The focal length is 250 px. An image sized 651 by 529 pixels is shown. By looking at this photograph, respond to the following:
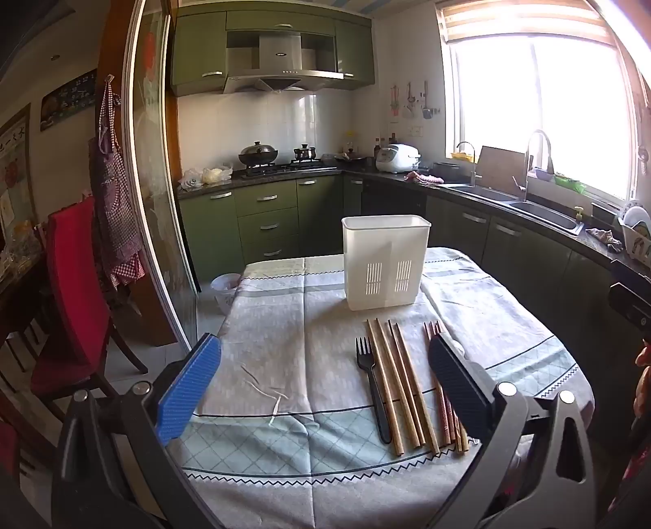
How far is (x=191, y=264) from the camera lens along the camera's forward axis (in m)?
1.681

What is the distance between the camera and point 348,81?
181.4 cm

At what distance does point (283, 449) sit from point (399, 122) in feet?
7.535

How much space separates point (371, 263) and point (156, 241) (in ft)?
3.025

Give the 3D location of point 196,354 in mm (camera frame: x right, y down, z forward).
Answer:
(-53, 37, 90)

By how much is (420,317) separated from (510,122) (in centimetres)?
161.7

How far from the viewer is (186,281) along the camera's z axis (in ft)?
4.699

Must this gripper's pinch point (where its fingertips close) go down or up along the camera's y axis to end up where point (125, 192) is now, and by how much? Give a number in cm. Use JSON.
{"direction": "up", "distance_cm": 35.8}

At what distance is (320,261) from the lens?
2.068 ft

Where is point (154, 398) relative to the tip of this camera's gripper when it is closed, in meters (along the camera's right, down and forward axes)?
(-0.056, 0.009, -0.070)

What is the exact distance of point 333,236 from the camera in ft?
7.016

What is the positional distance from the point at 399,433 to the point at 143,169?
113.8cm

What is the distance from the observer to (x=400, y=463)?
0.648 ft

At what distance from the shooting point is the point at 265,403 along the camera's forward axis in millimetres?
280

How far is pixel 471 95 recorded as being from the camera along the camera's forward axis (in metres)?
1.261

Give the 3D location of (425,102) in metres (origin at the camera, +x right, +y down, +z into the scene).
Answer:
(0.803, -1.288, 1.541)

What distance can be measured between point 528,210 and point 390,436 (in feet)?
4.370

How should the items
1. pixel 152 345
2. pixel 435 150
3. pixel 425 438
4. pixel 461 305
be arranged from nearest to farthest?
pixel 425 438 → pixel 461 305 → pixel 152 345 → pixel 435 150

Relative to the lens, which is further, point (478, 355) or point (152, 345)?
point (152, 345)

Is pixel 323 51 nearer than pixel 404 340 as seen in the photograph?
No

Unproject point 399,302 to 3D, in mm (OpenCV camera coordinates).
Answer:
(142, 68, 450)

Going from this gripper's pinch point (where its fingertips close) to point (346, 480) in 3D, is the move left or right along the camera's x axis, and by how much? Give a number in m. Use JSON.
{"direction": "right", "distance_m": 0.023}

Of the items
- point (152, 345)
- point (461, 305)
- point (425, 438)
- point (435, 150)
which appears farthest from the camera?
point (435, 150)

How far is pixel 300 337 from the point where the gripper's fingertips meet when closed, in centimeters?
27.5

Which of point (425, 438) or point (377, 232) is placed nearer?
point (425, 438)

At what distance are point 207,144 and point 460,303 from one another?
2.192 metres

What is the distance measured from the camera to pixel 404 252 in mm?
397
